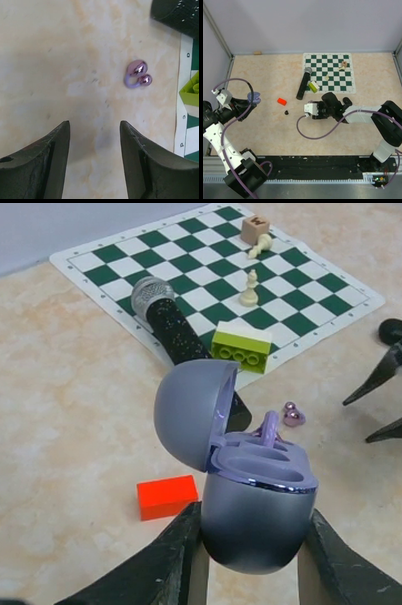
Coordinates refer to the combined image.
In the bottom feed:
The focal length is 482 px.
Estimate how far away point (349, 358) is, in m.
0.594
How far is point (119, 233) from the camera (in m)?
0.693
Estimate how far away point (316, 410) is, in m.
0.533
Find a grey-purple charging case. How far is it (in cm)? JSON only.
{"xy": [256, 507], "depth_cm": 10.7}
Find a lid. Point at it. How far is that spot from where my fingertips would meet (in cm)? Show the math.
Where the fingertips would meet: pixel (251, 519), depth: about 14.9 cm
Lid: pixel (192, 413), depth: about 10.8 cm
Forward = object depth - fingertip depth = 10.8 - 14.9 = -4.1 cm
Right of the fingertips: about -1.3 cm
Down from the fingertips: about -2.9 cm
Straight-line distance = sqrt(forward^2 + right^2 + down^2) = sqrt((-4.1)^2 + (-1.3)^2 + (-2.9)^2) = 5.2 cm
